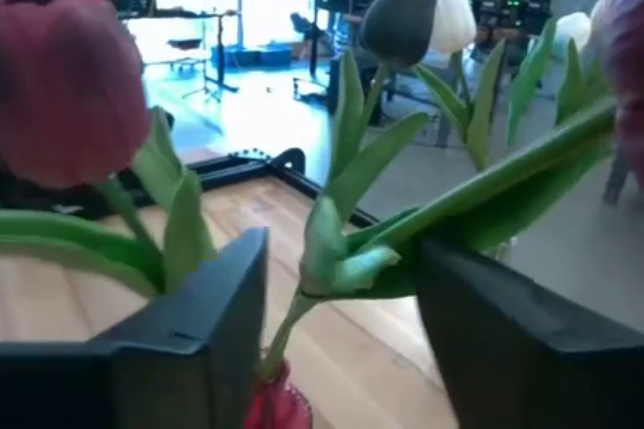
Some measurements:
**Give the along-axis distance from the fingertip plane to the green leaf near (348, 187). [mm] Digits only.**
94

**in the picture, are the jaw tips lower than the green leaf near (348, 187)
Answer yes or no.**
yes

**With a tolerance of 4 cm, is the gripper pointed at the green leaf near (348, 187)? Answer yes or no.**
yes

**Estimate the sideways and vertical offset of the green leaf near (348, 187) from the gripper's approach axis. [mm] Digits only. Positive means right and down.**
8, 23

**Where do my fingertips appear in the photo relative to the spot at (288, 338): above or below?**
above

